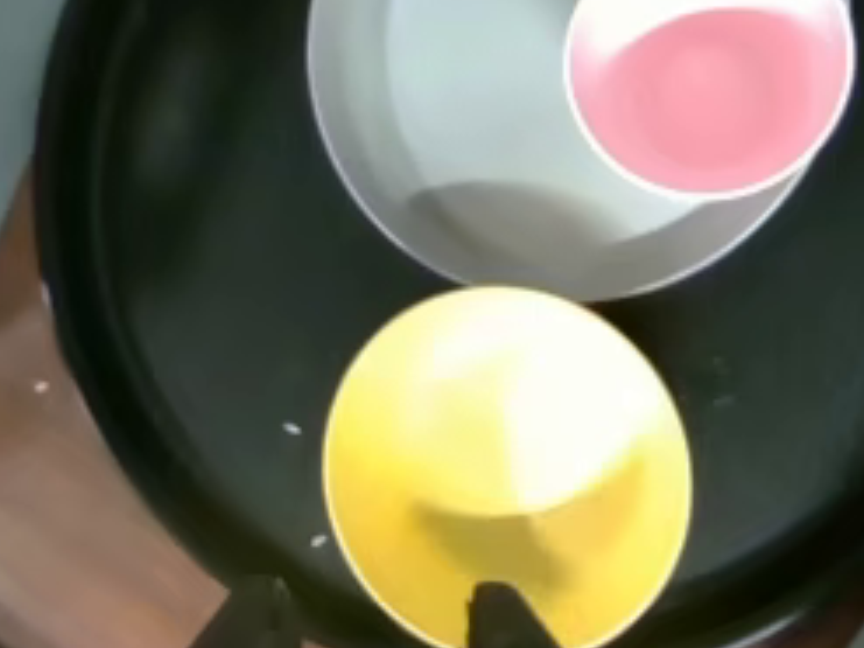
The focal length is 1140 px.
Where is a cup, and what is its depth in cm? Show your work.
Pixel: (708, 36)
Edges: (564, 59), (851, 59)
Apparent span = 851 - 564 = 287 px
True span ≈ 7.6 cm
Distance from the camera = focal length * true span / apparent span = 1140 * 7.6 / 287 = 30.2 cm
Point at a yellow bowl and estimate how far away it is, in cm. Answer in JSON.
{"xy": [505, 439], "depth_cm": 40.6}
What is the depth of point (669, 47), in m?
0.319
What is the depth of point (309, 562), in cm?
43.2
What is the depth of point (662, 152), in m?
0.315
